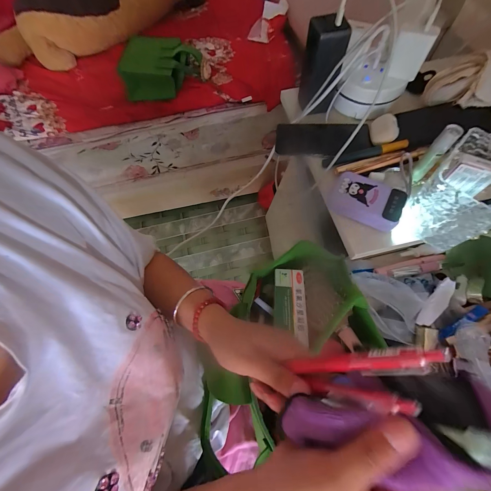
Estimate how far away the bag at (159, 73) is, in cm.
84.8
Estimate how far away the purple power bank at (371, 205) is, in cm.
35.1
